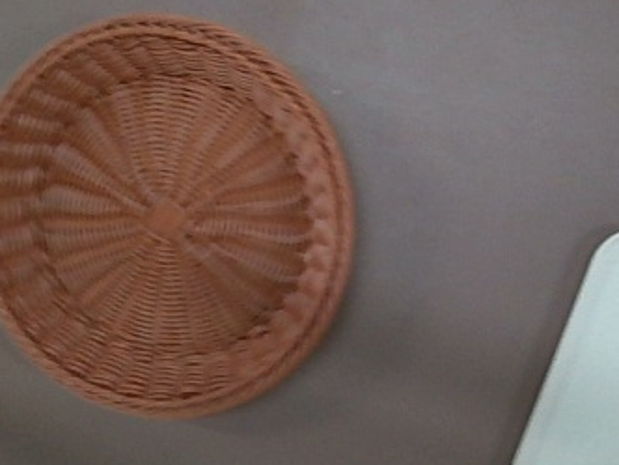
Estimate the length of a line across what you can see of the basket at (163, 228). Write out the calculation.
True size ≈ 29.0 cm
Opposite edges: (161, 15), (161, 415)
Apparent size = 415 − 15 = 400 px
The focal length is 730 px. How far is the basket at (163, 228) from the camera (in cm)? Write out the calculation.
Distance = focal length × true size / apparent size = 730 × 29.0 / 400 = 52.9 cm
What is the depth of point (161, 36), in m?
0.505
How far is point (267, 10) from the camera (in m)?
0.547
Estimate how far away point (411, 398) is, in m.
0.583
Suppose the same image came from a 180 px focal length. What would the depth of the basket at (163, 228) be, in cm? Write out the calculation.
Distance = focal length × true size / apparent size = 180 × 29.0 / 400 = 13.1 cm
